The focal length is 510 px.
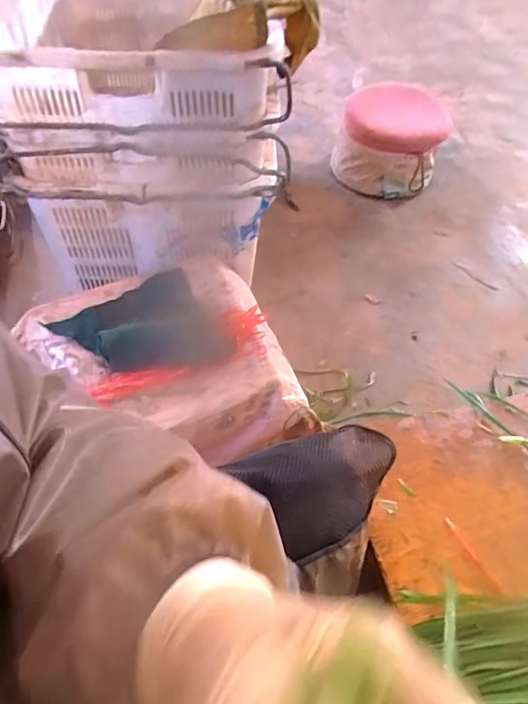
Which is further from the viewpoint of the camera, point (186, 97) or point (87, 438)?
point (186, 97)

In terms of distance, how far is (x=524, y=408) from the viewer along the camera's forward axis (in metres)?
0.704

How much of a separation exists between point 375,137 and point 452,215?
0.328m

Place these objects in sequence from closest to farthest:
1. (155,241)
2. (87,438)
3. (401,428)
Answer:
(87,438) → (401,428) → (155,241)

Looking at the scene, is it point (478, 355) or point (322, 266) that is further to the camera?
point (322, 266)

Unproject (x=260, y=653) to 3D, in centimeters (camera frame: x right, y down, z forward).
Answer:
(-0.1, 8.9, 15.2)

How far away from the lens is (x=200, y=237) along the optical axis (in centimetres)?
104.4

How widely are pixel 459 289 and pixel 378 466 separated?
3.094 ft

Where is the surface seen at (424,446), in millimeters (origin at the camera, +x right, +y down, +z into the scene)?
(208, 122, 661)

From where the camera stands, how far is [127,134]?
2.646 feet

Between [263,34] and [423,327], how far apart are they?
72.8cm

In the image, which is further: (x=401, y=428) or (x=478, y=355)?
(x=478, y=355)

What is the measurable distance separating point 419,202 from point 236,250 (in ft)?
2.567

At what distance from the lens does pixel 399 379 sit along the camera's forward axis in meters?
1.127

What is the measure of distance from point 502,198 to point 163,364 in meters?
1.344

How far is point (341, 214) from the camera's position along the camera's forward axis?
5.216ft

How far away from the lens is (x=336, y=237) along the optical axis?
4.921ft

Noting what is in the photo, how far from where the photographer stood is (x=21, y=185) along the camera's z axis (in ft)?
2.828

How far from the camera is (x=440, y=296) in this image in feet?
4.233

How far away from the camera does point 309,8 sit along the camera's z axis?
34.90 inches

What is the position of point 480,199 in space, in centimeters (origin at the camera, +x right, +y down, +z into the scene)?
(69.0, -48.4, 163.0)

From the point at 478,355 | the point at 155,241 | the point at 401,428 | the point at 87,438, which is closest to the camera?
the point at 87,438

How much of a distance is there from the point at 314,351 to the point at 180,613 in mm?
1002
